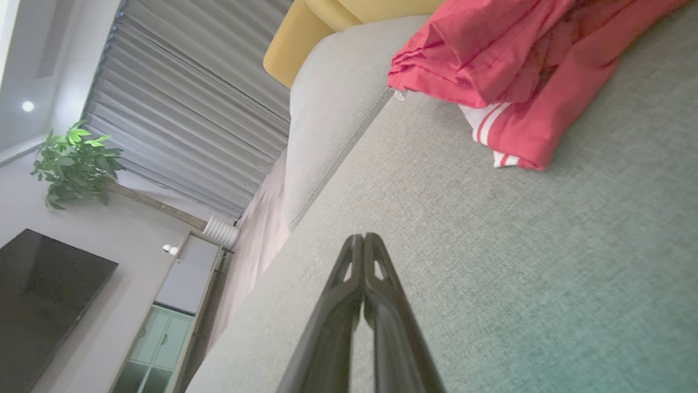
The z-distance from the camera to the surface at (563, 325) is 4.3 in.
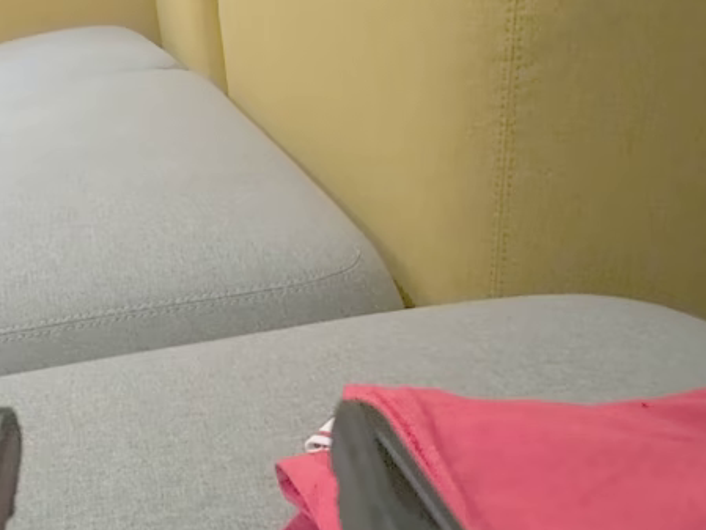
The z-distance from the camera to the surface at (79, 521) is 10.7 in.
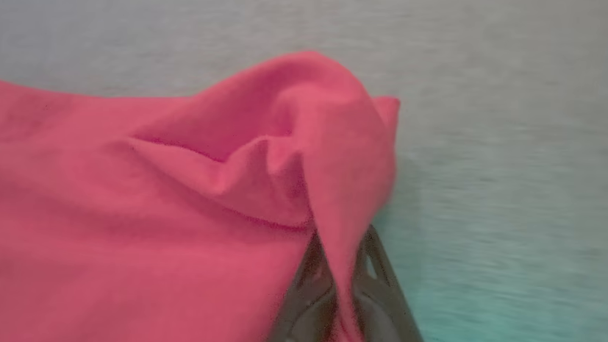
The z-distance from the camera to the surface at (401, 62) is 5.5 in.
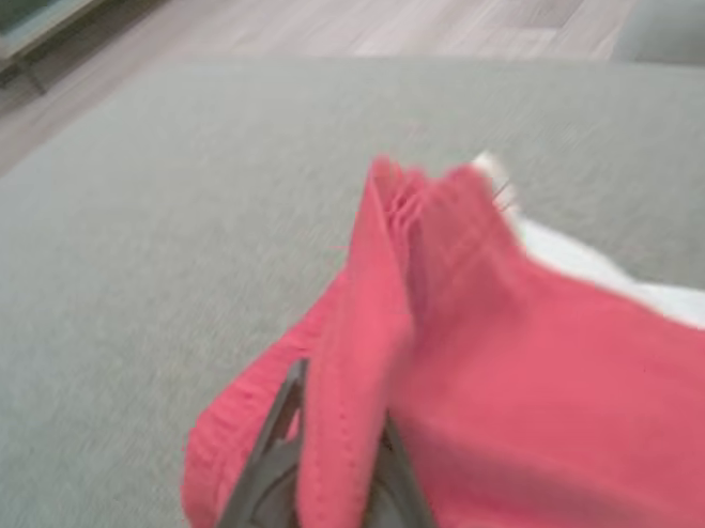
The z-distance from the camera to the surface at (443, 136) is 11.4 in.
